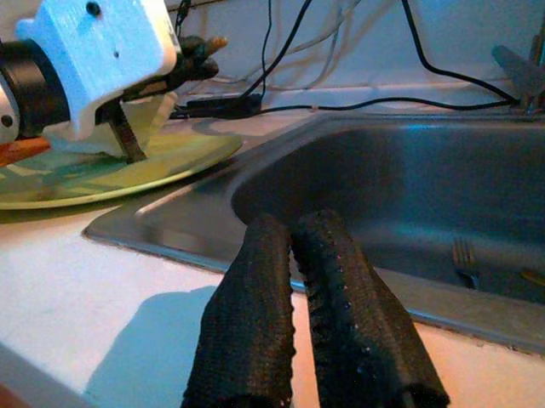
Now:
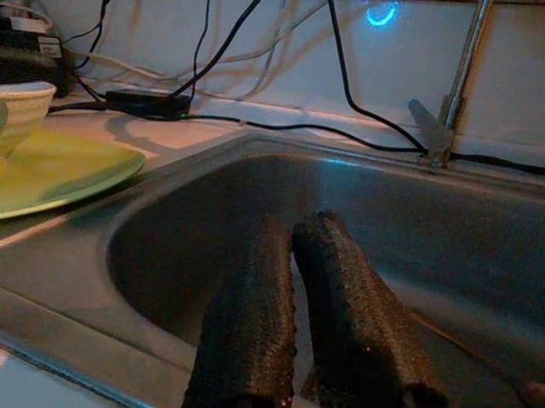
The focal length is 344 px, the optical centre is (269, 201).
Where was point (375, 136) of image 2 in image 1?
[456, 97]
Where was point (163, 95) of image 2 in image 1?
[235, 97]
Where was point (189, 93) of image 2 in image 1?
[259, 91]
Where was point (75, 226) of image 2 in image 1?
[200, 193]
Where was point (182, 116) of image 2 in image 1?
[256, 111]
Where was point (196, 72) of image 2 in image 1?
[265, 69]
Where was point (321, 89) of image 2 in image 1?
[390, 60]
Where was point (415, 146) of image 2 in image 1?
[504, 99]
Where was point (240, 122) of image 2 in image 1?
[312, 108]
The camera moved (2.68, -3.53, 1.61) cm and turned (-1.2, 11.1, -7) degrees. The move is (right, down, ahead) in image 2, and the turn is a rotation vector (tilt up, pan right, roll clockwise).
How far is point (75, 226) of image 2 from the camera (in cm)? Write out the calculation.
Same point in image 1: (200, 193)
Lens distortion: small
With the camera's turn undone = (200, 193) rotated by (1.2, -11.1, 7) degrees = (129, 172)
Parallax in x = 129 - 75 = 54 px
Pixels from centre = 129 - 269 = -140 px
Depth = (focal length * move right - pixels from centre * move ahead) / parallax = (344 * 2.68 - (-140) * 1.61) / 54 = (921.92 - (-225.4)) / 54 = 1147.32 / 54 = 21.2 cm
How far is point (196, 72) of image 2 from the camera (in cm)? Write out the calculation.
Same point in image 1: (265, 69)
Lens distortion: small
With the camera's turn undone = (265, 69) rotated by (1.2, -11.1, 7) degrees = (214, 55)
Parallax in x = 214 - 196 = 18 px
Pixels from centre = 214 - 269 = -55 px
Depth = (focal length * move right - pixels from centre * move ahead) / parallax = (344 * 2.68 - (-55) * 1.61) / 18 = (921.92 - (-88.55)) / 18 = 1010.47 / 18 = 56.1 cm
